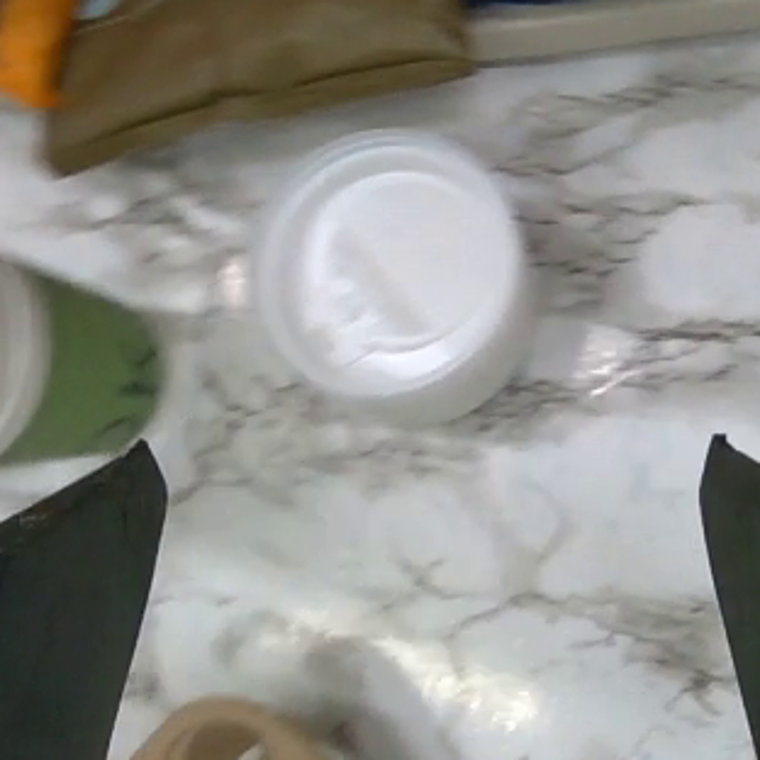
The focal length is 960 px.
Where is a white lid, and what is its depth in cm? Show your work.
Position in the image: (393, 254)
Edge pixels: (271, 332), (500, 194)
Size in pixels = sqrt((500 - 271)^2 + (332 - 194)^2) = 267 px
Actual size ≈ 8.9 cm
Distance from the camera = focal length * actual size / size in pixels = 960 * 8.9 / 267 = 32.0 cm
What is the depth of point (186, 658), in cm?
39.3
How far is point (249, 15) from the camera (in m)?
0.34
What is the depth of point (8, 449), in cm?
31.7
